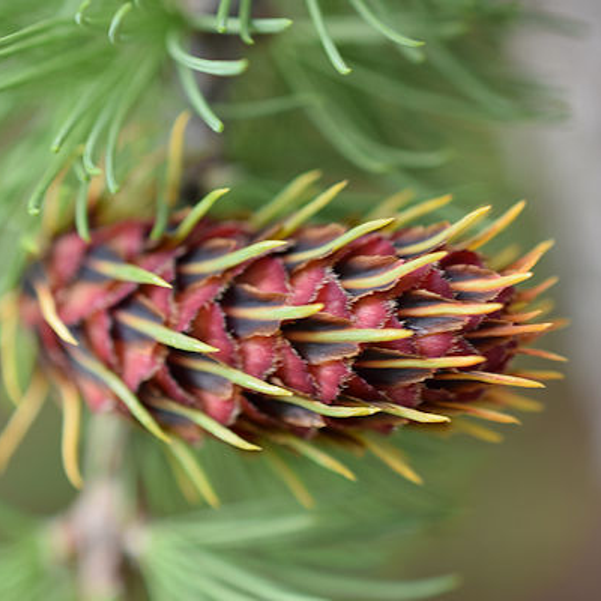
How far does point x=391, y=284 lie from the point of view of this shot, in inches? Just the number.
3.2
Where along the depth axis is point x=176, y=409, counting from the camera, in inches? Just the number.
3.6
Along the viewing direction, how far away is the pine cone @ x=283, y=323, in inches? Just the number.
3.3
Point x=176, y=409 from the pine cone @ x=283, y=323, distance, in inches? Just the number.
0.4
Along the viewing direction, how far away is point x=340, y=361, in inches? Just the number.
3.3
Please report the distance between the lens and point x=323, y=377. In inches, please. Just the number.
3.3
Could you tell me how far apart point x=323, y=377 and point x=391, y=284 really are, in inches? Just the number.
0.3
